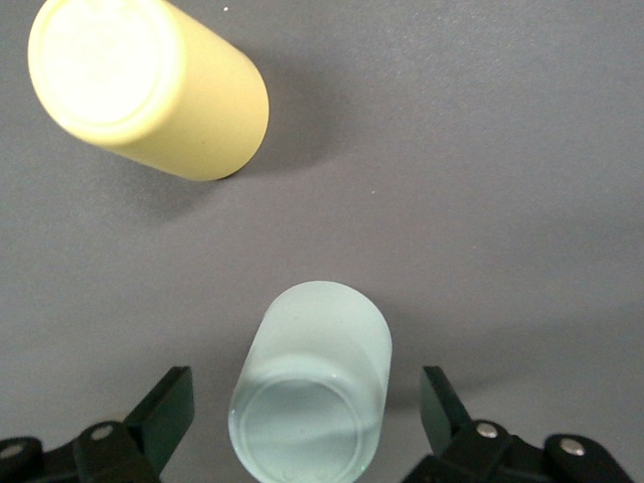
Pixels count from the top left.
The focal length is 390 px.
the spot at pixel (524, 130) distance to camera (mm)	202
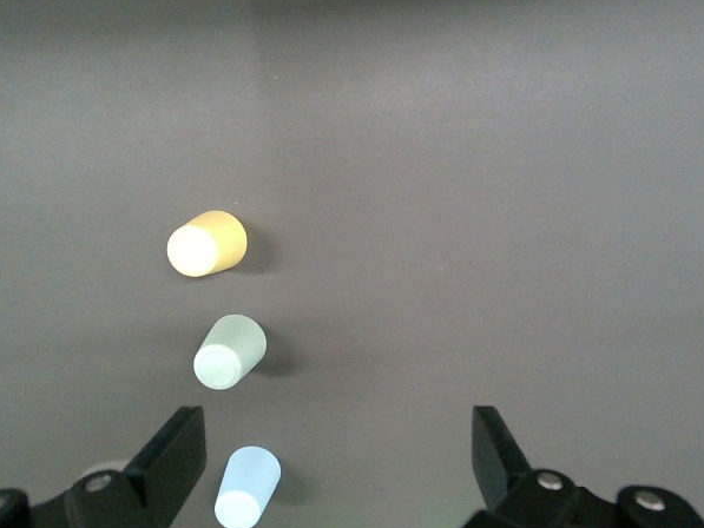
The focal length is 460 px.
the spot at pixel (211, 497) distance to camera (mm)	657
